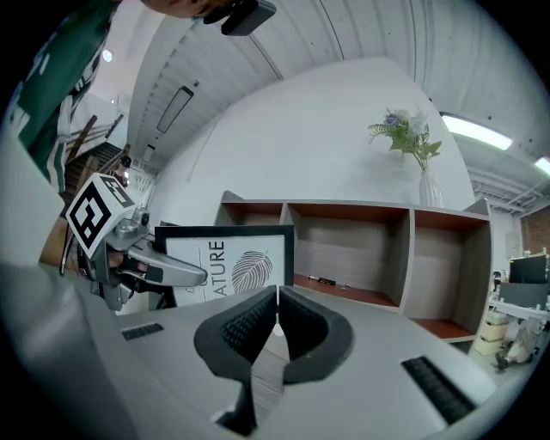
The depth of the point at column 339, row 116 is 21.3 in.
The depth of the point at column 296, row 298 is 3.3 in.
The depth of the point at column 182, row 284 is 5.1 in.
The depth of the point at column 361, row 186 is 16.6 in.
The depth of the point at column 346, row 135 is 19.7 in.
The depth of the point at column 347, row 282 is 14.4 in.
